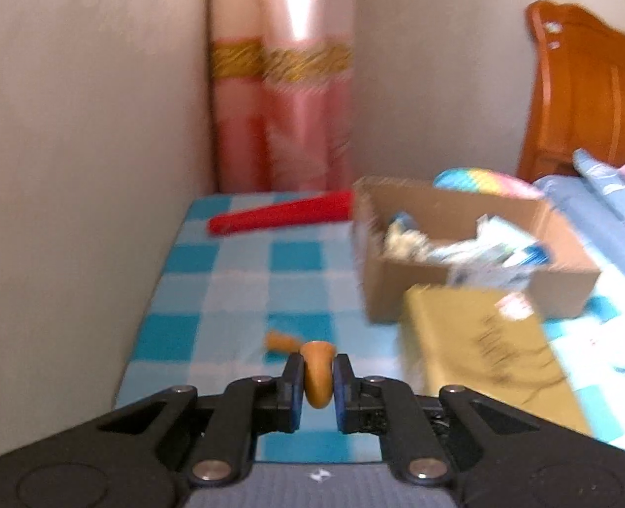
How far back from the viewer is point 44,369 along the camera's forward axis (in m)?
0.145

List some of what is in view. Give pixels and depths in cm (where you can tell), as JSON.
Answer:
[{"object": "orange foam earplug", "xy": [317, 371]}, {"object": "box", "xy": [467, 284]}, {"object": "red fan", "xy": [280, 215], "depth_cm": 41.8}, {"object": "blue checked tablecloth", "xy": [245, 284], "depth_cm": 33.2}]

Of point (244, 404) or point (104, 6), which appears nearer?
point (244, 404)

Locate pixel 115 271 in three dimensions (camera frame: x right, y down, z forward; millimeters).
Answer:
(-146, 12, 243)

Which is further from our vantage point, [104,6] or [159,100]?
[159,100]

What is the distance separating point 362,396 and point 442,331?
118mm

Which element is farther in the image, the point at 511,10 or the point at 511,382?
the point at 511,10

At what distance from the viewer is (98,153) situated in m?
0.213

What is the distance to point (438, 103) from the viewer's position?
105.4 cm

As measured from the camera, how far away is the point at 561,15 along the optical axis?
79.0cm

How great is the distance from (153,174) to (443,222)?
302 millimetres

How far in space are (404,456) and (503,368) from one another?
144 mm

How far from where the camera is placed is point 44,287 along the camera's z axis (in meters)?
0.153

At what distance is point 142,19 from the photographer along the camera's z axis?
0.824ft

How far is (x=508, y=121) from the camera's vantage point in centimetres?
107.6

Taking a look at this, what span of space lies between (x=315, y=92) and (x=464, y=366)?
424 millimetres

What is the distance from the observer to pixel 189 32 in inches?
15.76

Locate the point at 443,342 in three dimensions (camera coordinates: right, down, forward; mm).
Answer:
(73, 49, 192)
